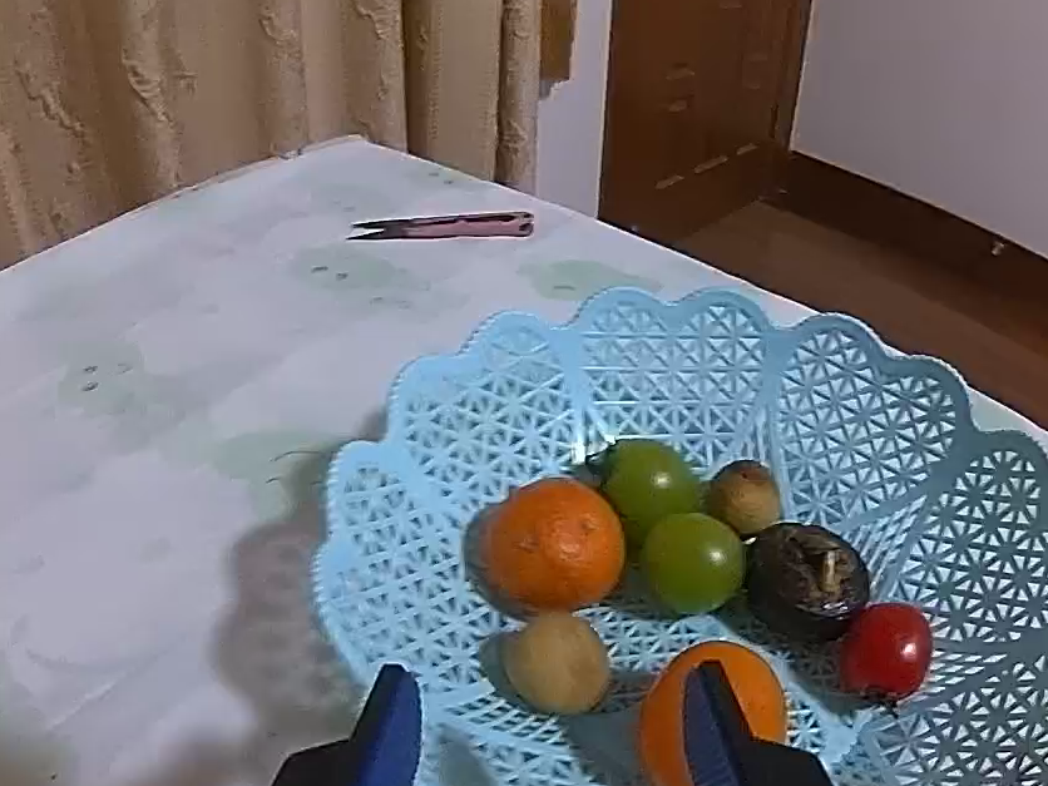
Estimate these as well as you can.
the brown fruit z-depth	7.5 inches
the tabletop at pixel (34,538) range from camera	9.5 inches
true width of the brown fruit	1.0 inches
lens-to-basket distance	8.4 inches
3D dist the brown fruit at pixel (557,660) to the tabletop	8.0 inches
